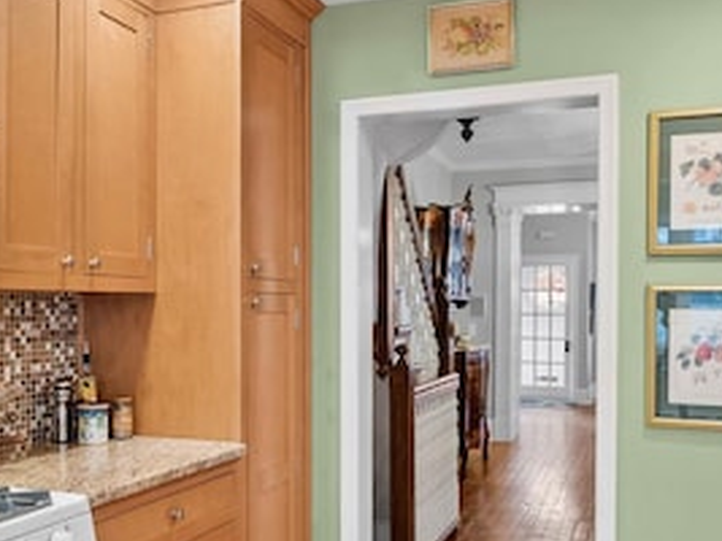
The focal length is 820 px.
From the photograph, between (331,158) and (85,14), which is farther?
(331,158)

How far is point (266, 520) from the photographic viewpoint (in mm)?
2805

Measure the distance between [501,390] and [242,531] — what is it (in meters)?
5.80

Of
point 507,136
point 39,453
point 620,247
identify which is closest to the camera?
point 39,453

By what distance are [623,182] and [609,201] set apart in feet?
0.25

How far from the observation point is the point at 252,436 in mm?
2726

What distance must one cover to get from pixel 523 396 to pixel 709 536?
27.8 feet

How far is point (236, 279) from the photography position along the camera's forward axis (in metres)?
2.63

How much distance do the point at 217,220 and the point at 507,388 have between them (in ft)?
19.5

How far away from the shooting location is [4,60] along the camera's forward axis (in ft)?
6.83

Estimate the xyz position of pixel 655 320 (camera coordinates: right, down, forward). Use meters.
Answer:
(0.97, 0.17, 2.75)

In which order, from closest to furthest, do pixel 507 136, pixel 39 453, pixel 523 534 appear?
pixel 39 453 → pixel 523 534 → pixel 507 136

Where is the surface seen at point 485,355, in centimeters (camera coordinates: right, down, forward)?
(111, 78, 746)

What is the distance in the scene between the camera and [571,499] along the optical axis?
18.3ft

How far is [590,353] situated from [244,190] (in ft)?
29.3

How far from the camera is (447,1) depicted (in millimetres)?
3054

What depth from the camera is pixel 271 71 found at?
2921mm

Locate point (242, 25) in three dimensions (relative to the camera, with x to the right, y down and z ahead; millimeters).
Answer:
(-388, -786, 2681)

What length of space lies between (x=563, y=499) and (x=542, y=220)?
601 centimetres

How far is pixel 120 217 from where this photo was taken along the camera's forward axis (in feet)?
8.27

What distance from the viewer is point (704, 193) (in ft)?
8.90

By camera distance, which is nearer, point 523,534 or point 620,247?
point 620,247

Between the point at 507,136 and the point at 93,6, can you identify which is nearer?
the point at 93,6
